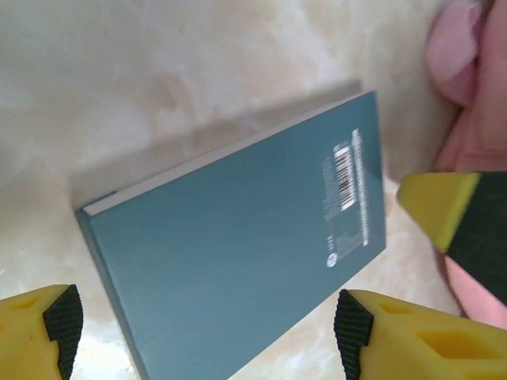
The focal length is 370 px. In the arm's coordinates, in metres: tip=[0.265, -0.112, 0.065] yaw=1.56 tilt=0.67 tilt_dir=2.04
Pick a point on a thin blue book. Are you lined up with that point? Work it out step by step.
Thin blue book: pixel (215, 252)
Where the gripper would land if it went straight down: (145, 258)
Offset right in the picture ~ 0.029 m
Offset up in the picture ~ -0.005 m
Picture right, in the arm's axes = (cos(yaw), sin(yaw)) = (cos(1.56), sin(1.56)) = (0.011, 1.000)
Picture up, in the arm's axes = (-sin(yaw), cos(yaw)) = (-1.000, 0.011)
Move = offset right * picture right + offset up * picture up = 0.029 * (0.011, 1.000) + (-0.005) * (-1.000, 0.011) = (0.005, 0.029) m
Goal = tip + move = (0.265, -0.112) + (0.005, 0.029) = (0.270, -0.083) m
Length of the move = sqrt(0.005**2 + 0.029**2) = 0.029 m
Lined up (within 0.02 m)? 0.029 >= 0.02, so no
